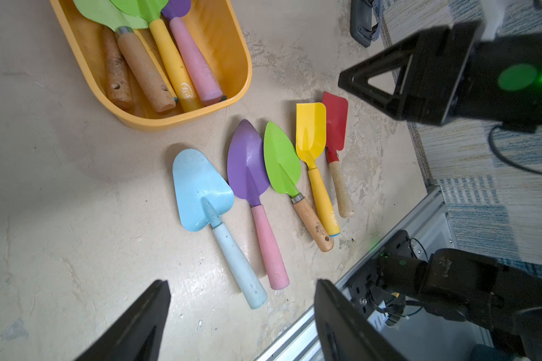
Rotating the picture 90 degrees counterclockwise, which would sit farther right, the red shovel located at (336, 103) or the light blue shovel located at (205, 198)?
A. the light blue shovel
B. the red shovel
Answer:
A
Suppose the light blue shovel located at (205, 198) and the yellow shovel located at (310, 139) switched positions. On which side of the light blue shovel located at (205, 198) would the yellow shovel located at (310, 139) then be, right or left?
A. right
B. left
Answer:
B
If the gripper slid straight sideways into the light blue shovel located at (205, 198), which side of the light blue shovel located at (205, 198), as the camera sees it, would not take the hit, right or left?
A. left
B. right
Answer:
A
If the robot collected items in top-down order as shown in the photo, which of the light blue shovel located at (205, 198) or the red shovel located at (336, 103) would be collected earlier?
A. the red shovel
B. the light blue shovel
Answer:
A
